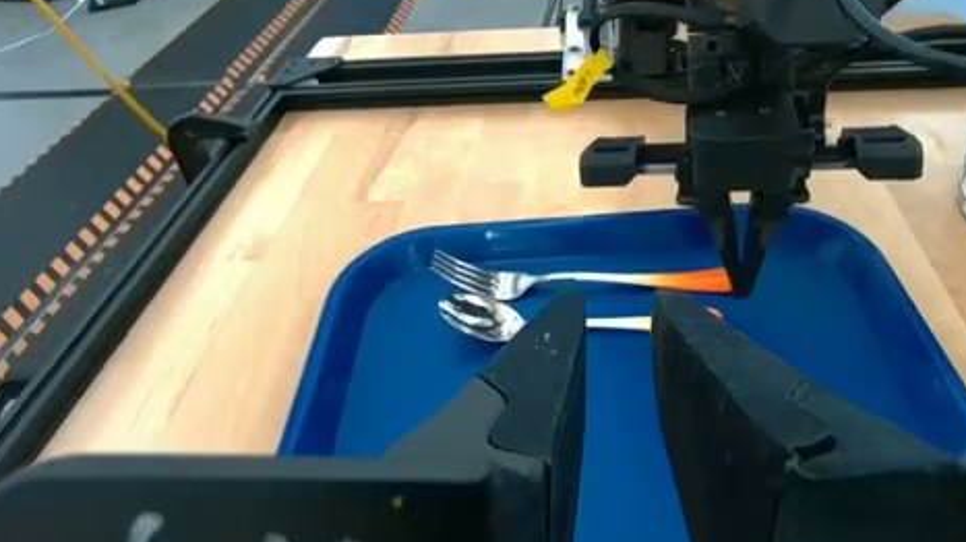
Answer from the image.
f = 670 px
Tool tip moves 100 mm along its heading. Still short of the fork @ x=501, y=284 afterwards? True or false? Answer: True.
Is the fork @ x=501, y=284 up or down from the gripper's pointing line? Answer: Down.
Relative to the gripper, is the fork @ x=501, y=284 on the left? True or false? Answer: True.
